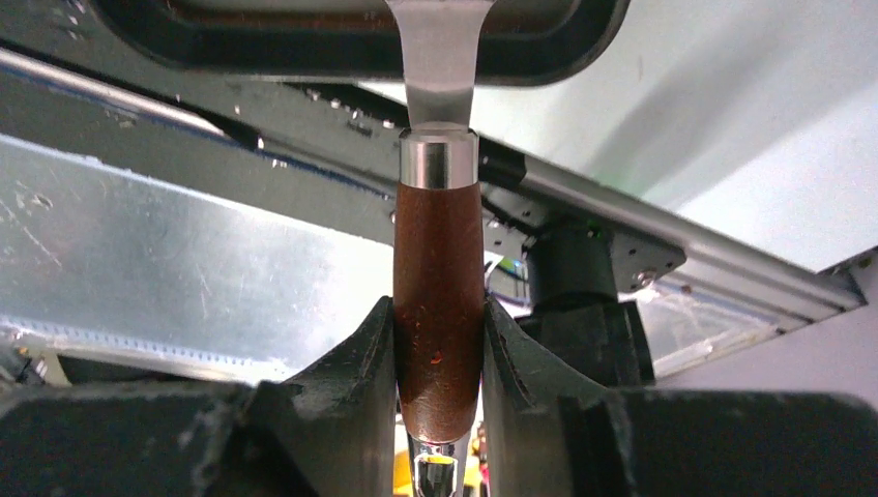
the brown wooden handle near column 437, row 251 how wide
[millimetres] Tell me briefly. Best guess: 25 mm.
